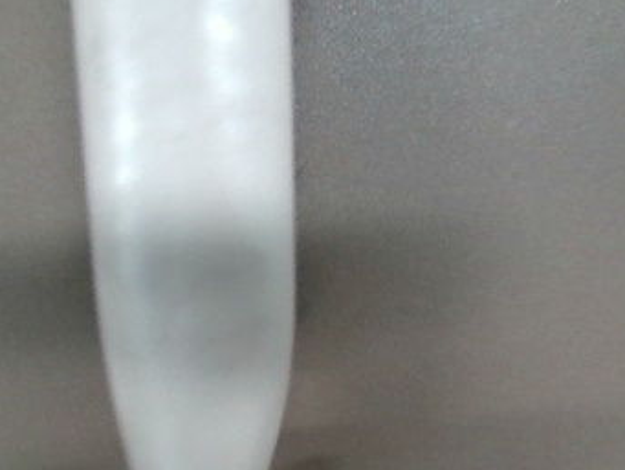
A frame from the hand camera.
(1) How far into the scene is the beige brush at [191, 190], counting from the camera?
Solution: The depth is 0.142m.
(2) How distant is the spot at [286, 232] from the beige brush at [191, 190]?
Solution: Looks like 0.025m.
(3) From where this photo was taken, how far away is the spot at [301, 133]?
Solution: The spot at [301, 133] sits about 0.171m away.
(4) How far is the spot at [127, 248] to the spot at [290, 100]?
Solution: It's about 0.047m.
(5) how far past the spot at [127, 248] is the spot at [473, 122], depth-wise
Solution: About 0.024m further away.
